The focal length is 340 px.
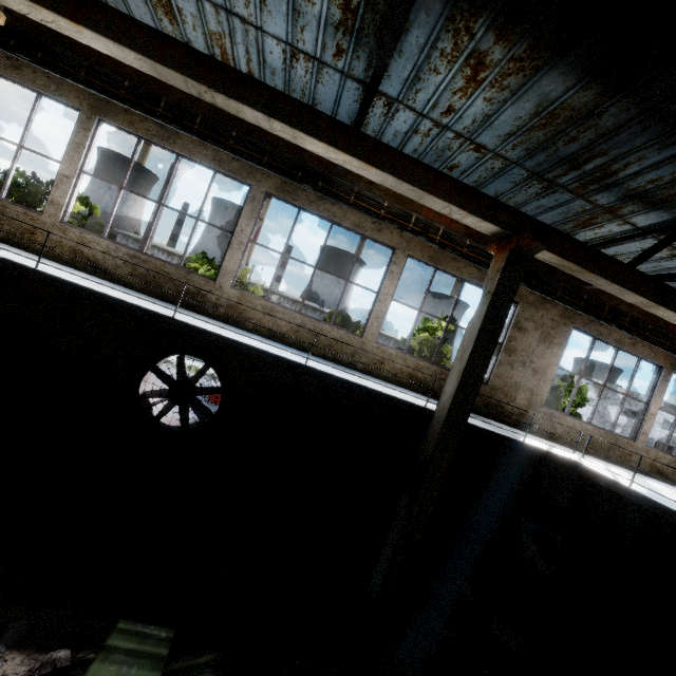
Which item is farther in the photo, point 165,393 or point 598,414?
point 598,414

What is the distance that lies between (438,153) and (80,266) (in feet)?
28.9

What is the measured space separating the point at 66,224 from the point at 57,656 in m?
8.22

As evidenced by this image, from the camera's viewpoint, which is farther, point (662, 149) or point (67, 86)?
point (67, 86)

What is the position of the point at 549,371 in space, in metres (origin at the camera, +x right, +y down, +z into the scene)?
(6.45, 1.01, 10.30)

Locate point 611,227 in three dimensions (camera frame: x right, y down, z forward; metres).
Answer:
(6.55, -2.65, 8.11)

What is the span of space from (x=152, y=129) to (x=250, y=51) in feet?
10.1

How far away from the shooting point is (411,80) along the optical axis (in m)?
6.09

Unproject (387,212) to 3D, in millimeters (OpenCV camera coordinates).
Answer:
(1316, -3353, 9055)

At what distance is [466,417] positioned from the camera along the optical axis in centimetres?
657

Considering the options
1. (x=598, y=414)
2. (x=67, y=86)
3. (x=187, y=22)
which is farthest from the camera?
(x=598, y=414)

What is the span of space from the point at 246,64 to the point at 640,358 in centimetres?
1387

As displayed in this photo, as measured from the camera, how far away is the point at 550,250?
662 cm

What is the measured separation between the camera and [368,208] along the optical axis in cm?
897

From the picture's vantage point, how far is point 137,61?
5461 millimetres

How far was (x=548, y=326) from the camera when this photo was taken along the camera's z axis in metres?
10.2

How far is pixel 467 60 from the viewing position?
5340 millimetres

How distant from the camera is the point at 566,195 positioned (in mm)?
7586

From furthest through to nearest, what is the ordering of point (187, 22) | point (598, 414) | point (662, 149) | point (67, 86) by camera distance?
point (598, 414) > point (67, 86) > point (187, 22) > point (662, 149)

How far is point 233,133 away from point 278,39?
8.35 feet

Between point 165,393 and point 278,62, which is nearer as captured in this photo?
point 278,62

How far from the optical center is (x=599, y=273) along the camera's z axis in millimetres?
6828

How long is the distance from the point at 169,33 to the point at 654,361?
16.0 meters
